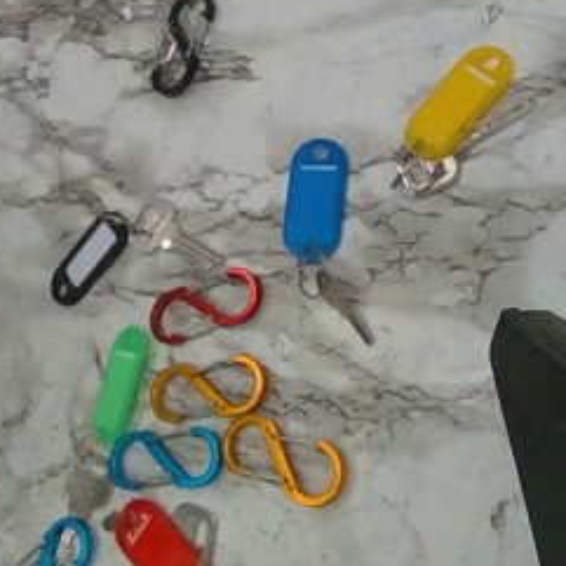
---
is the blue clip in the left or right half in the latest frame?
left

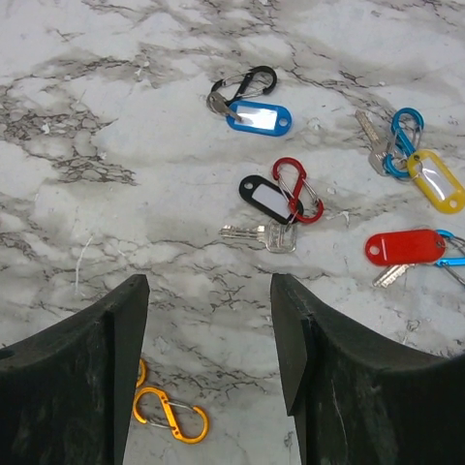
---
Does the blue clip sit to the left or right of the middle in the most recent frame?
right

